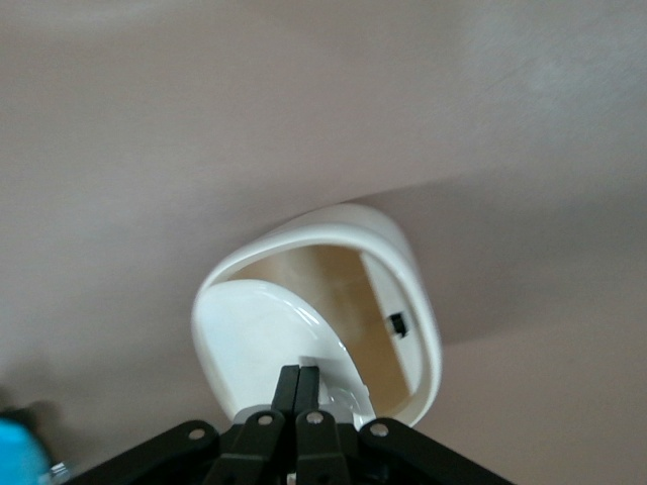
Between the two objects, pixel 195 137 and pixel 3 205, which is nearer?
pixel 195 137

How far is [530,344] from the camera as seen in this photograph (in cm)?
32.9

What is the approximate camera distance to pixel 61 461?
1.511ft

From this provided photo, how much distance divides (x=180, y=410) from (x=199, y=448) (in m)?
0.36

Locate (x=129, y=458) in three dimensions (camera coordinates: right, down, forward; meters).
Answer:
(-0.047, 0.051, 0.092)

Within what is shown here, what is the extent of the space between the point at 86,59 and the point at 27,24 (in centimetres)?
5.8

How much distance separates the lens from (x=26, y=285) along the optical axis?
40.7cm

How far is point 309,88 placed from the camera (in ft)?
1.02

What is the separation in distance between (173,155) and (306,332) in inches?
10.14

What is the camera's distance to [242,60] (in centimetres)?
31.4

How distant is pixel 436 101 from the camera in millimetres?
297

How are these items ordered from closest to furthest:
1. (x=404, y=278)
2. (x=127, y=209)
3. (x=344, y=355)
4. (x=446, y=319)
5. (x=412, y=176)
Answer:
1. (x=344, y=355)
2. (x=404, y=278)
3. (x=412, y=176)
4. (x=446, y=319)
5. (x=127, y=209)

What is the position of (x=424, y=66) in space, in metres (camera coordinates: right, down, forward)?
(0.072, -0.134, 0.292)

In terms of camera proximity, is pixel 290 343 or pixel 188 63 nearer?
pixel 290 343

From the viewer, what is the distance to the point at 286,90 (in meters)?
0.31

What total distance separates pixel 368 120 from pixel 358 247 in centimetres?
15.1

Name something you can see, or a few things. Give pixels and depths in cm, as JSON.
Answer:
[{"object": "lid", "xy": [264, 333], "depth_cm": 15.9}]

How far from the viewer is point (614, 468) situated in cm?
34.1
